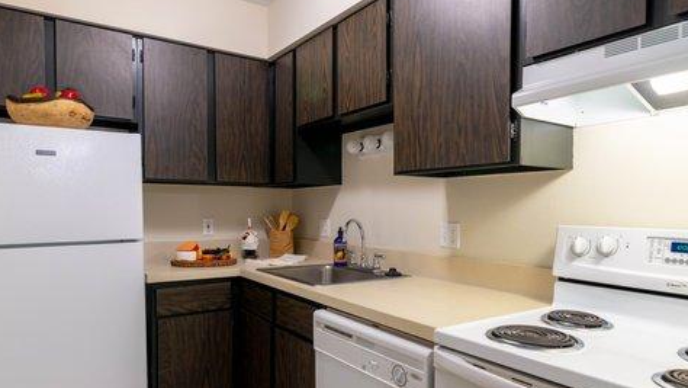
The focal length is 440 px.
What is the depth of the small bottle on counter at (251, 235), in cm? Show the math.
Edge pixels: (250, 216), (250, 259)
Real size ~ 26.3 cm
Size in pixels = 259 - 216 = 43 px
Depth = focal length * real size / size in pixels = 440 * 26.3 / 43 = 269.1 cm
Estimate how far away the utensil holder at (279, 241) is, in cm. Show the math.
Edge pixels: (277, 229), (276, 258)
Real size ~ 18.7 cm
Size in pixels = sqrt((277 - 276)**2 + (258 - 229)**2) = 29 px
Depth = focal length * real size / size in pixels = 440 * 18.7 / 29 = 283.7 cm
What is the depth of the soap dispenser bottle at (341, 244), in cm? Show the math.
Edge pixels: (340, 226), (340, 266)
Real size ~ 21.3 cm
Size in pixels = 266 - 226 = 40 px
Depth = focal length * real size / size in pixels = 440 * 21.3 / 40 = 234.3 cm
